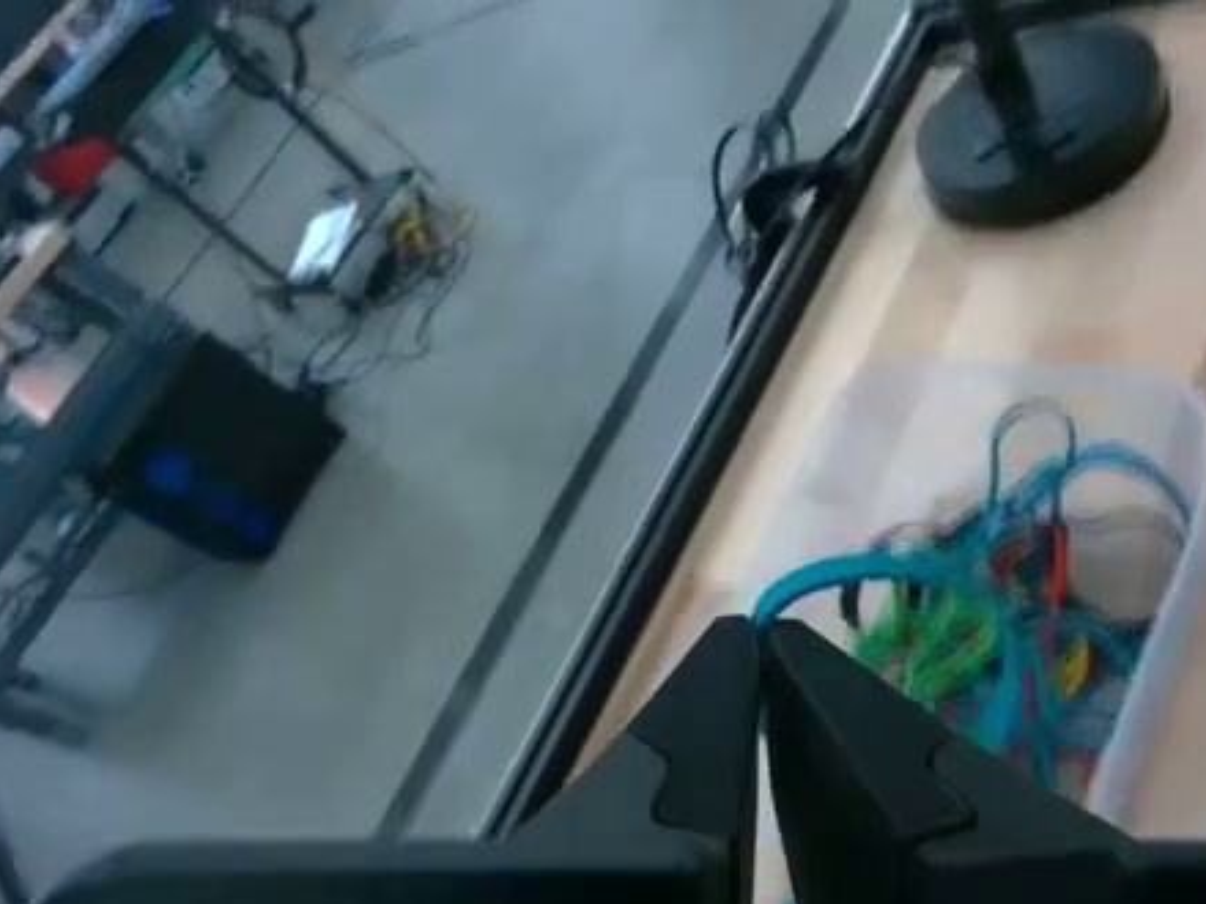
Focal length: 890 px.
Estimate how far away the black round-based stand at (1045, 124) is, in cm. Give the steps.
Actual size ≈ 12.4 cm
Endpoints: (934, 105), (1158, 145)
Apparent size = √((1158 − 934)² + (145 − 105)²) = 228 px
Distance = focal length × actual size ÷ apparent size = 890 × 12.4 ÷ 228 = 48.4 cm
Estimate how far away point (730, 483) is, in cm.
48.1
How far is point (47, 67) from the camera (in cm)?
267.4
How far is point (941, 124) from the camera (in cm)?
49.7
